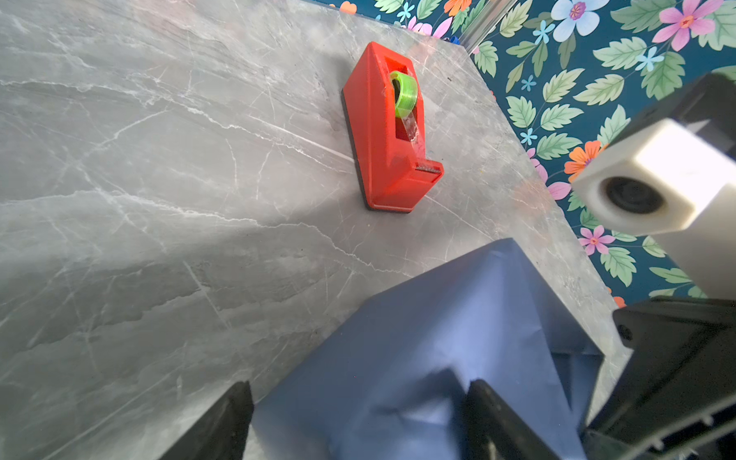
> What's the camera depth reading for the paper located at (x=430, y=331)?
approx. 10.3 cm
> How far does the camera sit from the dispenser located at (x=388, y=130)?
approx. 26.7 cm
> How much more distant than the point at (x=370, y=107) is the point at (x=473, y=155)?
approx. 17.5 cm
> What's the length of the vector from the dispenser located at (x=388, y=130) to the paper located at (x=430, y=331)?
approx. 20.6 cm
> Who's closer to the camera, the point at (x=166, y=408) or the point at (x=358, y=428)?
the point at (x=358, y=428)
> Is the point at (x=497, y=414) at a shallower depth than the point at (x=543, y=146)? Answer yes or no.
yes
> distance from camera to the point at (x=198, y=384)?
approx. 15.9 cm
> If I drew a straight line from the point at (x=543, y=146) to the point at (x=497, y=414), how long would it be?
approx. 68.7 cm
